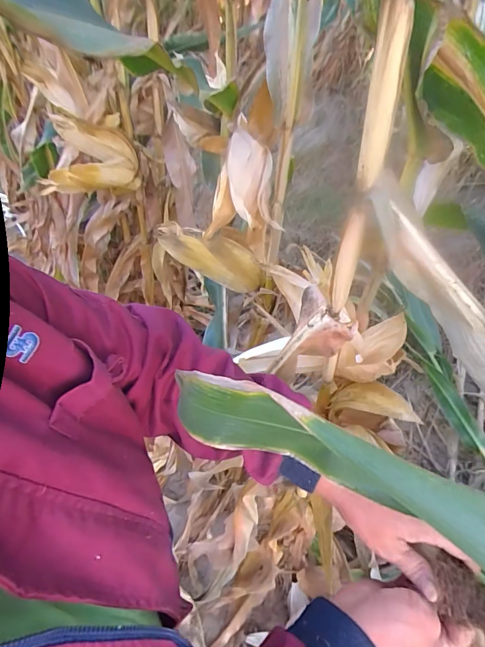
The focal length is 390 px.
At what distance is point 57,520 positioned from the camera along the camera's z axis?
0.791ft

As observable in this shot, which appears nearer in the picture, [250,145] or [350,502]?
[350,502]

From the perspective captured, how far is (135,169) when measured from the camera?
34.42 inches

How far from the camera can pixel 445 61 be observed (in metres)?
0.293

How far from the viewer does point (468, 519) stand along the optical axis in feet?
0.625

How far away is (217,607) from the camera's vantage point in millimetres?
1135

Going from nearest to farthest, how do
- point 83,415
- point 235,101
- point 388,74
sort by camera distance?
point 388,74 < point 83,415 < point 235,101

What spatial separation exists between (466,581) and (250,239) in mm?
443

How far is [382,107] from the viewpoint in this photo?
0.235 metres

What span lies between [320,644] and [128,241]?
45.03 inches

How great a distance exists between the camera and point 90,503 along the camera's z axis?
0.262 metres

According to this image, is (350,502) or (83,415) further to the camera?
(350,502)

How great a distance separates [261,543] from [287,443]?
89.2cm

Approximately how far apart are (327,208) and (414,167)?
1.689 metres

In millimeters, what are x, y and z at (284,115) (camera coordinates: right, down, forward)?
(52, -258, 486)

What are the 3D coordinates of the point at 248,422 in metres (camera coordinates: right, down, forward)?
(0.004, 0.063, 0.250)

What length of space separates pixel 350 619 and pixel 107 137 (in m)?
0.867

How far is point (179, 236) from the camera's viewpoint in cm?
66.3

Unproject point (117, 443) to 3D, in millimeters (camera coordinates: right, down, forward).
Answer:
(-100, 96, 313)

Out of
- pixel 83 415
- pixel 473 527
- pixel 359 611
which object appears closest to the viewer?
pixel 473 527

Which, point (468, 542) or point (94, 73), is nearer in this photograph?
point (468, 542)

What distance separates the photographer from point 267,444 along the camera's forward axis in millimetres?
261

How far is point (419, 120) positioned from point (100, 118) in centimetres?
70.9
